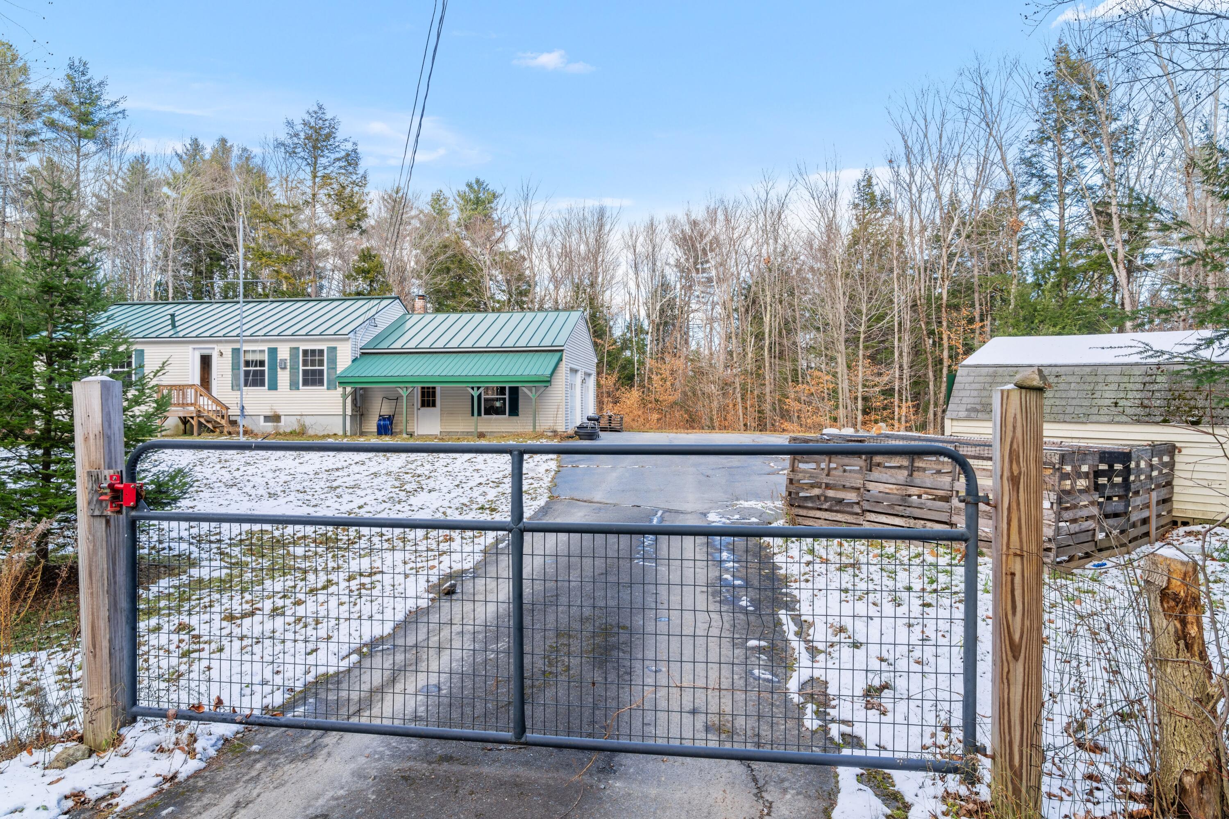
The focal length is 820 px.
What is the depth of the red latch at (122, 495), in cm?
366.0
